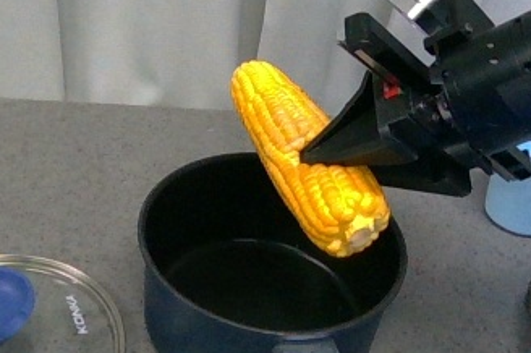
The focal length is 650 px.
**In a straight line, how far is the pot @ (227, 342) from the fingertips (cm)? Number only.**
26.4

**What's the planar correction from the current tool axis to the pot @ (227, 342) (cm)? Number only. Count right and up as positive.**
[0.8, -19.7]

